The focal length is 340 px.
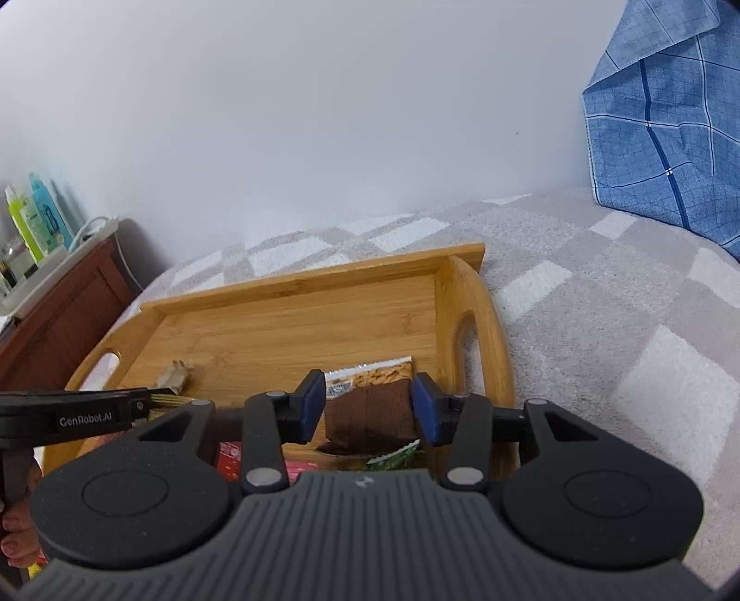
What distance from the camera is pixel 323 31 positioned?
349mm

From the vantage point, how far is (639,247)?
24.8cm

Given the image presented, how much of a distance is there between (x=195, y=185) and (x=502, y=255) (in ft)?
1.572

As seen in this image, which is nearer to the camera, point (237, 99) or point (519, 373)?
point (519, 373)

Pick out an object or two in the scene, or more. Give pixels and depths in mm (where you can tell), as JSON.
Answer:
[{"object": "brown nut bar", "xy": [370, 407]}, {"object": "green packet", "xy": [393, 458], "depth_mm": 122}, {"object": "checked blanket", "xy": [601, 333], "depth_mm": 187}]

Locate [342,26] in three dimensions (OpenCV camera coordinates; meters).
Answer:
(-0.030, -0.341, 0.342)

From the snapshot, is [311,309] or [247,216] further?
[247,216]

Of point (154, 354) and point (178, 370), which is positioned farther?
point (154, 354)

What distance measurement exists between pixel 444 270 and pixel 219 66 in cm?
42.7

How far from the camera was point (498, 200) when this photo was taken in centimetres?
42.4

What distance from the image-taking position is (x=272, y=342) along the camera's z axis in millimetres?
259

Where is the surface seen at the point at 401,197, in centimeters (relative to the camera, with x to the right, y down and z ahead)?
(5.1, -13.8, 48.2)

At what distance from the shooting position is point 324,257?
15.34 inches

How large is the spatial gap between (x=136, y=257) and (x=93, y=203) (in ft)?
0.525

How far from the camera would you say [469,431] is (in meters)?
0.074

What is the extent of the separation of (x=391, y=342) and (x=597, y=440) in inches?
6.59

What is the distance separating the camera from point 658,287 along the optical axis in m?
0.202

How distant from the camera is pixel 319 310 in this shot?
0.898ft
